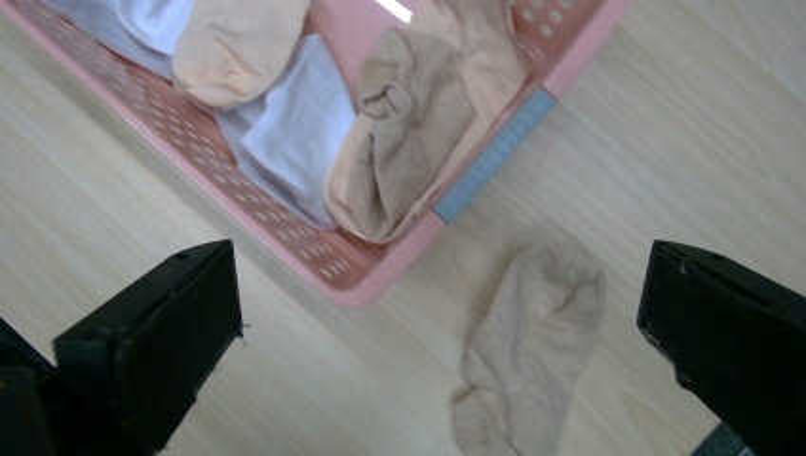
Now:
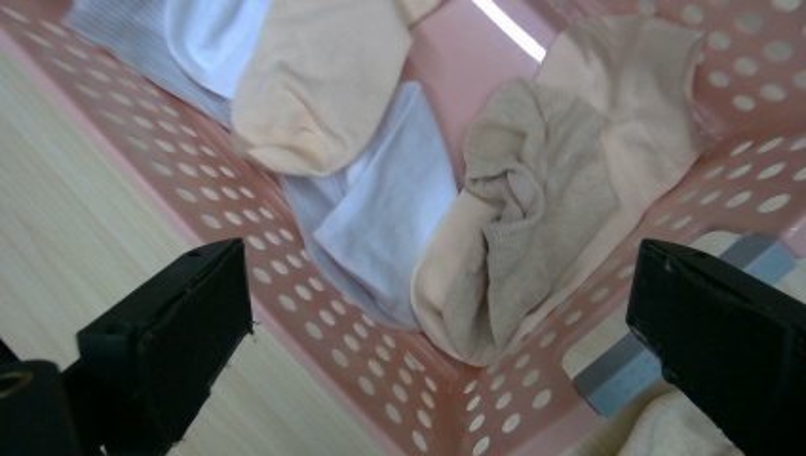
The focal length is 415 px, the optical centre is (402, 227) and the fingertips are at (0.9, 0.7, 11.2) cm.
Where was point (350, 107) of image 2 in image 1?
[265, 50]
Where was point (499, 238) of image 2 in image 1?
[380, 129]
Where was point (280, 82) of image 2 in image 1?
[211, 37]
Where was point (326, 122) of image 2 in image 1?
[247, 62]
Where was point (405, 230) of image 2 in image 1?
[317, 145]
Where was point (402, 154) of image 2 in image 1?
[308, 84]
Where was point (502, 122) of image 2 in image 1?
[383, 58]
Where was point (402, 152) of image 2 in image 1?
[308, 82]
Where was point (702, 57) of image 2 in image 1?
[513, 1]
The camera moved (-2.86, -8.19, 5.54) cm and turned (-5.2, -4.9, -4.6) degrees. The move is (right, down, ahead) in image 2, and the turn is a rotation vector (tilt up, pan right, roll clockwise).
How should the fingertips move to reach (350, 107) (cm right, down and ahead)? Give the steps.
Same point in image 1: (265, 50)
Lens distortion: small
With the camera's turn undone = (265, 50) rotated by (5.2, 4.9, 4.6) degrees = (314, -1)
Shift in y = -1 − 107 = -108 px
Pixels from centre = -1 − 227 = -228 px
Depth = (focal length × move down − pixels from centre × move ahead) ÷ shift = (415 × (-8.19) − (-228) × 5.54) ÷ (-108) = (-3398.85 − (-1263.12)) ÷ (-108) = -2135.73 ÷ (-108) = 19.8 cm
Right of the camera = (x − centre x) × depth ÷ focal length = (350 − 402) × 19.8 ÷ 415 = -2.5 cm
Down from the camera = (y − centre y) × depth ÷ focal length = (107 − 227) × 19.8 ÷ 415 = -5.7 cm
From the fingertips = (right, down, depth) − fingertips = (-2.5, -5.7, 19.8) − (0.9, 0.7, 11.2) = (-3.4, -6.4, 8.6) cm
Is that point where the fingertips would close? no
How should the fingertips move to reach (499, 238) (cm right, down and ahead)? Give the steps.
Same point in image 1: (380, 129)
Lens distortion: small
With the camera's turn undone = (380, 129) rotated by (5.2, 4.9, 4.6) degrees = (425, 88)
Shift in y = 88 − 238 = -150 px
Pixels from centre = 88 − 227 = -139 px
Depth = (focal length × move down − pixels from centre × move ahead) ÷ shift = (415 × (-8.19) − (-139) × 5.54) ÷ (-150) = (-3398.85 − (-770.06)) ÷ (-150) = -2628.79 ÷ (-150) = 17.5 cm
Right of the camera = (x − centre x) × depth ÷ focal length = (499 − 402) × 17.5 ÷ 415 = 4.1 cm
Down from the camera = (y − centre y) × depth ÷ focal length = (238 − 227) × 17.5 ÷ 415 = 0.5 cm
From the fingertips = (right, down, depth) − fingertips = (4.1, 0.5, 17.5) − (0.9, 0.7, 11.2) = (3.2, -0.2, 6.3) cm
Is that point where the fingertips would close? no
